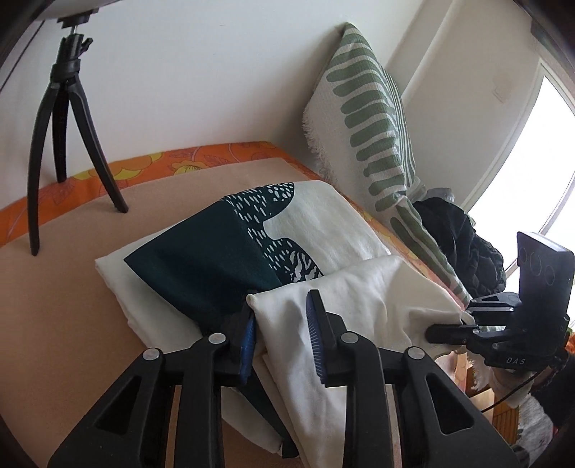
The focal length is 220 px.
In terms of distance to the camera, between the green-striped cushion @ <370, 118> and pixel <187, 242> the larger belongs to the green-striped cushion @ <370, 118>.
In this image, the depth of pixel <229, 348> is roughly 7.5 cm.
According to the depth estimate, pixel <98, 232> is 17.2 cm from the camera.
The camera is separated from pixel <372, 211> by 52.1 cm.
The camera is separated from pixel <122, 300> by 11.6 cm.
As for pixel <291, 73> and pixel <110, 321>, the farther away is pixel <291, 73>.
